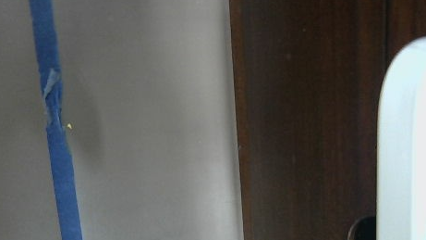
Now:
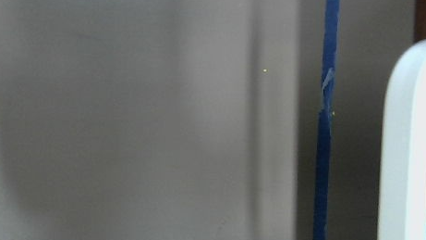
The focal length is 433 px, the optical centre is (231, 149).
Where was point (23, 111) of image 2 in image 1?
out of view
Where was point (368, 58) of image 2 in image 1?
[110, 50]
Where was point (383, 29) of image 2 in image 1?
[128, 9]
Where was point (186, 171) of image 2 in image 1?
out of view
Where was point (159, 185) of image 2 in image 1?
out of view
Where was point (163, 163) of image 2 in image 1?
out of view
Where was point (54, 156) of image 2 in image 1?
out of view
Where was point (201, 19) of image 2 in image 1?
out of view
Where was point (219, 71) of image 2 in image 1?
out of view
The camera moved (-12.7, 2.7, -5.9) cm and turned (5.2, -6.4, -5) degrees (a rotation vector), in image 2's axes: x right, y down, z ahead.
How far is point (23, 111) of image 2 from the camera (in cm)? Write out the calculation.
Match in image 1: out of view, so can't triangulate
Estimated depth ≈ 22.2 cm
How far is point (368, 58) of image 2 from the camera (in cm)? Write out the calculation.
Match in image 1: (110, 50)
Lens distortion: small
Without the rotation = (110, 50) rotated by (-5.2, 6.4, 5) degrees = (169, 85)
Parallax in x = 169 − 368 = -199 px
Pixels from centre = 169 − 231 = -62 px
Depth = (focal length × move right − pixels from centre × move ahead) / parallax = (433 × (-12.7) − (-62) × (-5.9)) / (-199) = (-5499.1 − 365.8) / (-199) = -5864.9 / (-199) = 29.5 cm
